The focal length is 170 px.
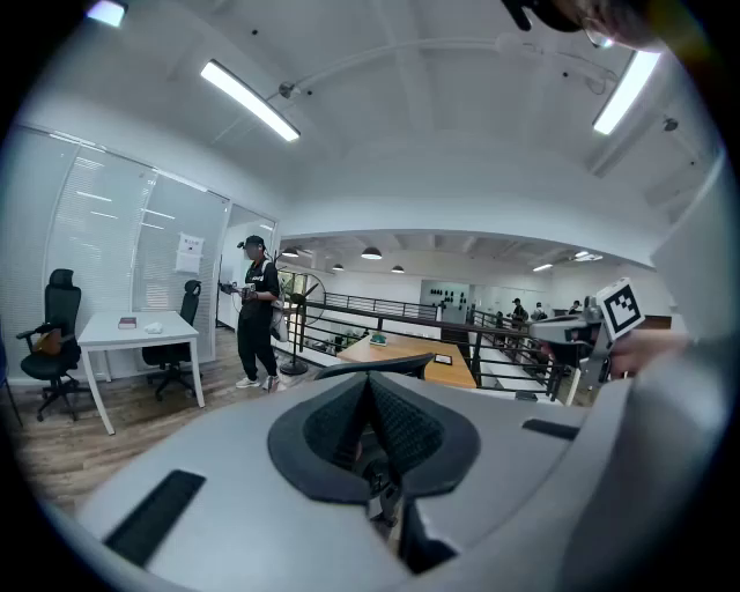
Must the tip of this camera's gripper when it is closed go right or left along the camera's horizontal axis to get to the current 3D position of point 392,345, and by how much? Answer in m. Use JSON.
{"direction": "right", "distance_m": 0.238}

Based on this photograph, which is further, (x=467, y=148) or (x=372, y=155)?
(x=372, y=155)

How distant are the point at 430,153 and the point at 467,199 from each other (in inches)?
37.38

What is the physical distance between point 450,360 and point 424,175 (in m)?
2.405

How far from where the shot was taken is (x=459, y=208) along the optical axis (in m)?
1.999

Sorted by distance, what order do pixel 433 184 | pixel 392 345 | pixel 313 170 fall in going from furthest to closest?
pixel 313 170, pixel 433 184, pixel 392 345

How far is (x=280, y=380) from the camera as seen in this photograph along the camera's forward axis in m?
2.056

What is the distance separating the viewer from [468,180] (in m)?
1.957

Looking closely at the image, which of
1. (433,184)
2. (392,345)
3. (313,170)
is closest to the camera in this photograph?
(392,345)

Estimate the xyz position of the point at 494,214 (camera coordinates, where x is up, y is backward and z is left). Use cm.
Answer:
(99.0, -184.3, -161.6)

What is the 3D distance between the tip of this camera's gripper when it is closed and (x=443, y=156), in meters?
3.025

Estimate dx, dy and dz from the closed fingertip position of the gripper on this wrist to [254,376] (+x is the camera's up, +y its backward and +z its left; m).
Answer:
(-1.023, -1.735, 1.439)

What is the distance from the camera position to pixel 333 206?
8.690ft

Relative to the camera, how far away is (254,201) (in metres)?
2.319

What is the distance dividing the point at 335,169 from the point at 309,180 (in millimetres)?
581

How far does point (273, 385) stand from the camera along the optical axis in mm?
1865

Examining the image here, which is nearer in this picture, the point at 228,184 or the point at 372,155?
the point at 228,184

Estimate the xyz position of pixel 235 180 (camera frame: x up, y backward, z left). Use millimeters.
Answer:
(1612, -1911, 1935)

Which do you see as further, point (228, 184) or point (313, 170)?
point (313, 170)

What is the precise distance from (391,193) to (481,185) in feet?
4.171

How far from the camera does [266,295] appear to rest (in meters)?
1.626

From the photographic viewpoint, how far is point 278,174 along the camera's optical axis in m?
2.536

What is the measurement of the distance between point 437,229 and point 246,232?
9.598ft

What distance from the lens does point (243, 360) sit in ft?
5.682

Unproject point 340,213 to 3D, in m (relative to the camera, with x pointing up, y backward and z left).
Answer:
(1.235, -2.591, 0.438)

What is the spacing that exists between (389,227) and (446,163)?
130.3 centimetres

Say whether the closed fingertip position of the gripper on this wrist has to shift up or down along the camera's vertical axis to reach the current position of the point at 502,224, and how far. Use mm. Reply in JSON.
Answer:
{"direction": "up", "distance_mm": 897}
